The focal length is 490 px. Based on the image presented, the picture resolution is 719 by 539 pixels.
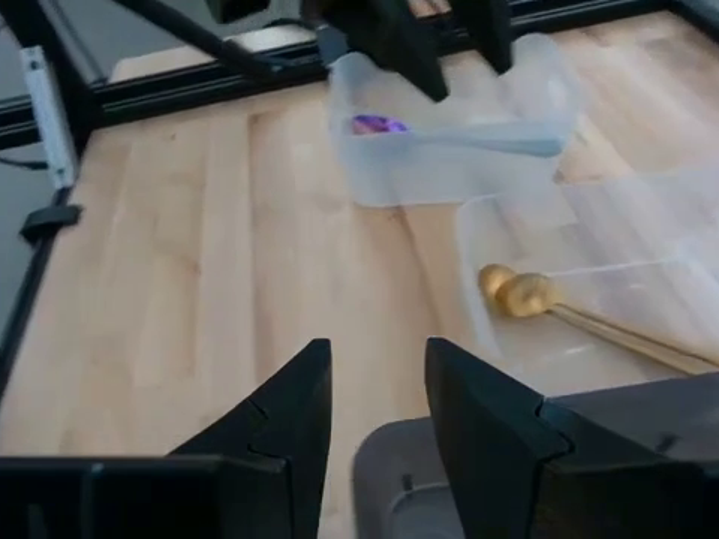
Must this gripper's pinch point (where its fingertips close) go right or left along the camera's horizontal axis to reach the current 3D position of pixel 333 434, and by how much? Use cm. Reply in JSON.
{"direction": "left", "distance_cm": 2.3}

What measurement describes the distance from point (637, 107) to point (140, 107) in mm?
564

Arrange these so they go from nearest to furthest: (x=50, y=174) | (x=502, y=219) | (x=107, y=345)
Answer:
(x=107, y=345)
(x=502, y=219)
(x=50, y=174)

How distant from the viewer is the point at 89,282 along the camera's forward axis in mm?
424

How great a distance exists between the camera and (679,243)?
38.8 cm

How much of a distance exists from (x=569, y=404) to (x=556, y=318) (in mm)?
129

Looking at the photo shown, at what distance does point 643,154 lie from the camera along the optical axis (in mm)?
460

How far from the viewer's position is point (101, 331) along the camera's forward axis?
0.387m

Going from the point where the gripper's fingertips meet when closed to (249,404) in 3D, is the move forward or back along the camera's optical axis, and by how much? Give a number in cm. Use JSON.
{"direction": "back", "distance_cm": 3.9}

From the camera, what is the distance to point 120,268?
431 mm

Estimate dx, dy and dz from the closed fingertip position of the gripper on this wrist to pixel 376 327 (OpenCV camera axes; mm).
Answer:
(7, 24, 255)

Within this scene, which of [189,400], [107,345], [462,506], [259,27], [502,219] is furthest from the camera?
[259,27]

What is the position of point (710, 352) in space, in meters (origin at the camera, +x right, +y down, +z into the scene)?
(0.228, 0.054, 0.322)

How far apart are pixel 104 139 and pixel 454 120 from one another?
415mm

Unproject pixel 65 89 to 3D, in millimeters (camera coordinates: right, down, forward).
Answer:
(-342, -210, 547)

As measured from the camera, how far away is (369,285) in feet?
1.283

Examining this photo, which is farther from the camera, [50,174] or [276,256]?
[50,174]

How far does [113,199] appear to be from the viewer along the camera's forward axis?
1.635 ft

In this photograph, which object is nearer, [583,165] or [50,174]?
[583,165]

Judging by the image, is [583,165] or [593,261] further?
[583,165]

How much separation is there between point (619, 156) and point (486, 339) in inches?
9.67

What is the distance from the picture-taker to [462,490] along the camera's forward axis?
3.41 inches

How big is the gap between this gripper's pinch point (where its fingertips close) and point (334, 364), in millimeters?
243

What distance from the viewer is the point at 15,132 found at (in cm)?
57.6

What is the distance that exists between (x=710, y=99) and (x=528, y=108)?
17.8 centimetres

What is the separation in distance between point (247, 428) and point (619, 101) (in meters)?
0.572

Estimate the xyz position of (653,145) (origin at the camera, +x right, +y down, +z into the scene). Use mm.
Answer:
(277, -116, 467)
